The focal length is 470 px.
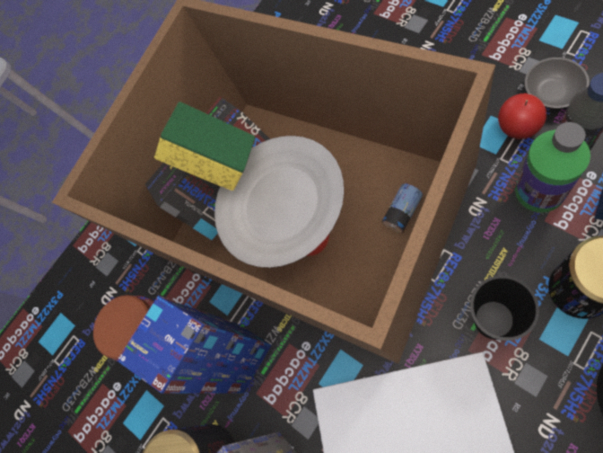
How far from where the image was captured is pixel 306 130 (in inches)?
29.26

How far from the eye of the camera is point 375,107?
608 millimetres

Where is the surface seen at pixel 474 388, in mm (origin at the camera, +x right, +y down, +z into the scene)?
(205, 193, 543)

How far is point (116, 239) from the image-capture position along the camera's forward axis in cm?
77.2

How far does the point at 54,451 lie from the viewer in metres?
0.68

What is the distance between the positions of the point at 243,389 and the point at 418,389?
0.23 metres

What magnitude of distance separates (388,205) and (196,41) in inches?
13.59

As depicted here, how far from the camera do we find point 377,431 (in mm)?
556

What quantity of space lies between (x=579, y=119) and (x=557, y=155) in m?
0.08

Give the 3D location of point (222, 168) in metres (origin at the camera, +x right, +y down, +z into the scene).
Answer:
(-0.085, -0.063, 0.513)

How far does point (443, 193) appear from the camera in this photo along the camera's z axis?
0.43 meters

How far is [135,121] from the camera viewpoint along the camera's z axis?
590 millimetres

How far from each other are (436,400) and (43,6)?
8.562ft

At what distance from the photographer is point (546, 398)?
21.11 inches

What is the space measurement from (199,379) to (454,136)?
362 millimetres

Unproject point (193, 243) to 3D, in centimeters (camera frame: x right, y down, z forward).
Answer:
(-16.6, 2.5, 72.9)

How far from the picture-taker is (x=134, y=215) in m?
0.64
